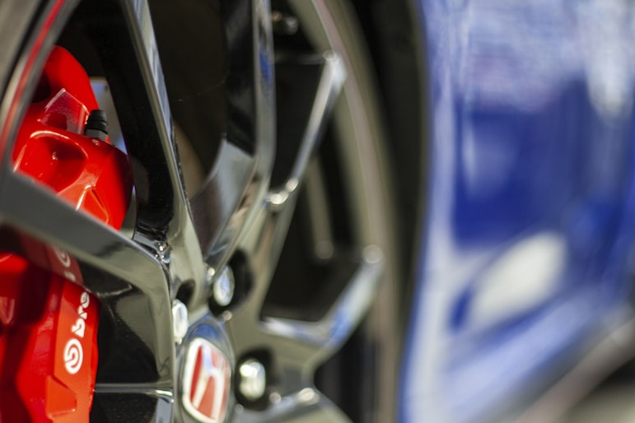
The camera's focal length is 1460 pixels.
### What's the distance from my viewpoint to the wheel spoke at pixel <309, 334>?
Around 1.165 metres

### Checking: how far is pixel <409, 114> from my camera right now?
Around 1.256 metres

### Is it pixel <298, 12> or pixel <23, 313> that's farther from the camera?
Pixel <298, 12>

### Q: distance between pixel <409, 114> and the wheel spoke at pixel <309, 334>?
Around 0.223 metres

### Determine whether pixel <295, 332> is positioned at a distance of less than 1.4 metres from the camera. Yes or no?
Yes

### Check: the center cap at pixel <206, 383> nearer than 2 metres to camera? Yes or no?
Yes

